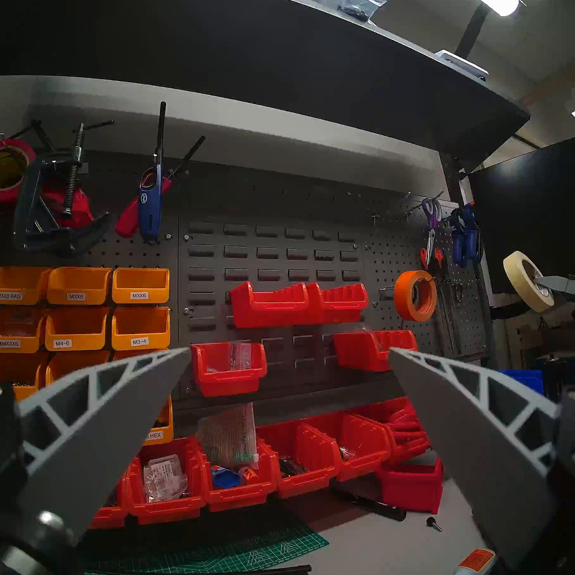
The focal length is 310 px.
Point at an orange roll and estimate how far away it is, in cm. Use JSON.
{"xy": [411, 296], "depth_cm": 67.4}
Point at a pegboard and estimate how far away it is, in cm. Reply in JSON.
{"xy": [379, 270], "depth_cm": 80.9}
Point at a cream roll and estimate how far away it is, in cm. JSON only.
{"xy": [516, 282], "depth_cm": 47.9}
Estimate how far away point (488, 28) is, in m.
1.25
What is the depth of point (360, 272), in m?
0.79
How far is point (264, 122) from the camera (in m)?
0.91
